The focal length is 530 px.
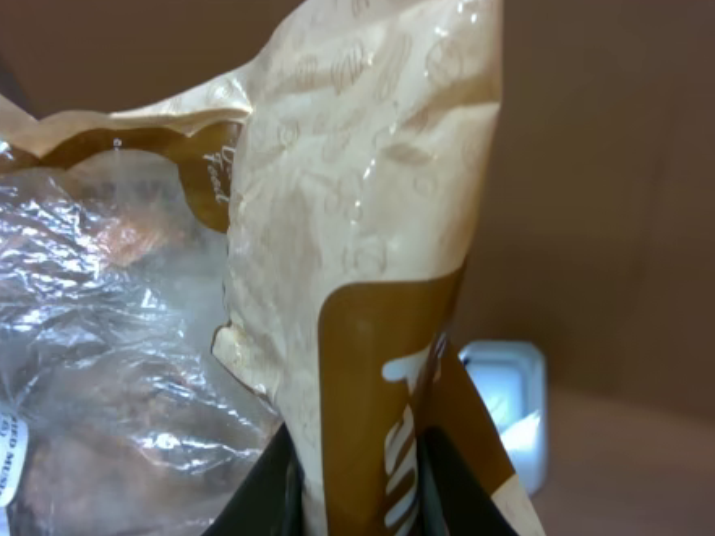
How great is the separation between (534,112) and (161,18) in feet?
1.230

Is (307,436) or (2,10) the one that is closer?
(307,436)

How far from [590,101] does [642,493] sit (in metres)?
0.355

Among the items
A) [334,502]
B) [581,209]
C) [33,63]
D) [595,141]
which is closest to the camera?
[334,502]

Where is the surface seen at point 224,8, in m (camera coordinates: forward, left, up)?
(0.476, 0.121, 0.236)

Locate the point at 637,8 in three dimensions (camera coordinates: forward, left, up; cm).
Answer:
(32.5, -17.9, 16.5)

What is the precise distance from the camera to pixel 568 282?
1.706ft

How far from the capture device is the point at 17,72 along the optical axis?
28.23 inches

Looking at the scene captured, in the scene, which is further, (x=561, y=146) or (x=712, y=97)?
(x=561, y=146)

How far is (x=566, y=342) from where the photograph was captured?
564 millimetres

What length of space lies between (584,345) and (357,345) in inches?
21.43

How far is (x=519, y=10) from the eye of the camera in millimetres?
359

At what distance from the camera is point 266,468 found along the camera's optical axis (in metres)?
0.074

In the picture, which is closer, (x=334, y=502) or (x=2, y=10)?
(x=334, y=502)

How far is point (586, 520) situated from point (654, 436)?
0.111m

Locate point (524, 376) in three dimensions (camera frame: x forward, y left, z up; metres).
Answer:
(0.504, -0.161, -0.105)

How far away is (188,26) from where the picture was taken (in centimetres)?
51.1

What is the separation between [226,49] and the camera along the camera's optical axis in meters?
0.512

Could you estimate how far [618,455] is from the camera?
503 millimetres

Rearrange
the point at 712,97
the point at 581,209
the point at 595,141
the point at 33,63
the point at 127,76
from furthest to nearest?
the point at 33,63
the point at 127,76
the point at 581,209
the point at 595,141
the point at 712,97

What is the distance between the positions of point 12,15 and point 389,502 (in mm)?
769

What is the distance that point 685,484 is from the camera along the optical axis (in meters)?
0.470

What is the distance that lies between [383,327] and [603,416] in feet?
1.782
